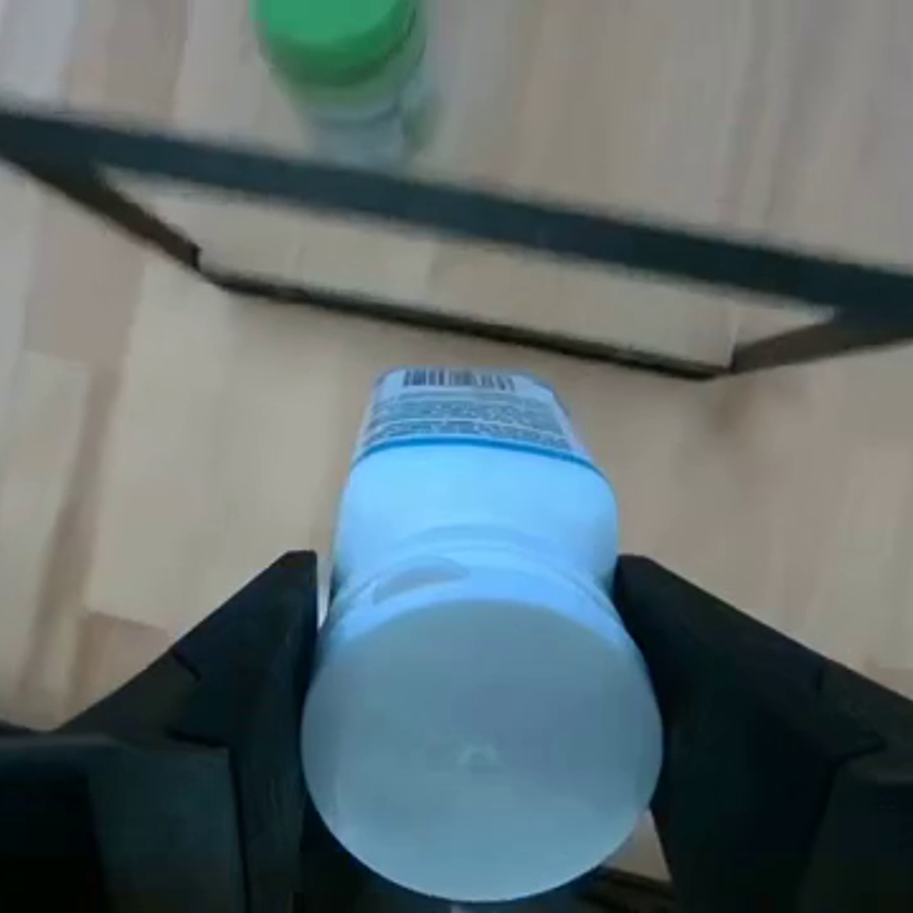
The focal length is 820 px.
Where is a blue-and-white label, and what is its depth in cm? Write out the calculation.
Pixel: (437, 404)
Opposite edges: (369, 413), (567, 418)
Apparent size = √((567 - 369)² + (418 - 413)²) = 198 px
Physical size ≈ 3.0 cm
Depth = focal length × physical size / apparent size = 820 × 3.0 / 198 = 12.4 cm
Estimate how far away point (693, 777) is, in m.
0.082
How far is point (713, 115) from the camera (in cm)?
29.5
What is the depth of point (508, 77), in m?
0.315
